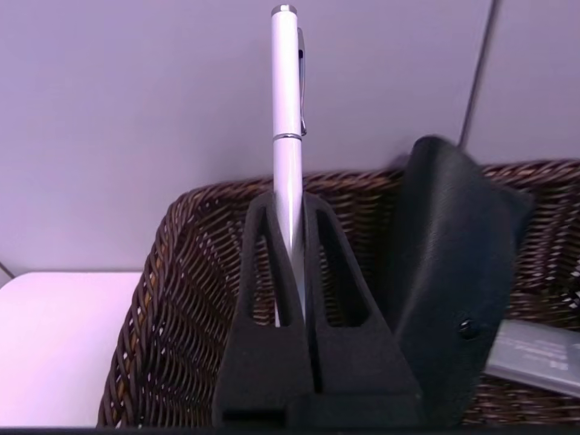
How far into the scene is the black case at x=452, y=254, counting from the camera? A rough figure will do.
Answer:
0.20 m
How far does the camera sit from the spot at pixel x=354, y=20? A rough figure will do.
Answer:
0.19 m
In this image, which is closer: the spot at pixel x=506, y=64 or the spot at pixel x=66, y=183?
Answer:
The spot at pixel x=506, y=64
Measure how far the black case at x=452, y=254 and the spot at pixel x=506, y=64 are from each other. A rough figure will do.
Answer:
0.10 m
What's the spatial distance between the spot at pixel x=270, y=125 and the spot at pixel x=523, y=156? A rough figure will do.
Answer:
0.15 m
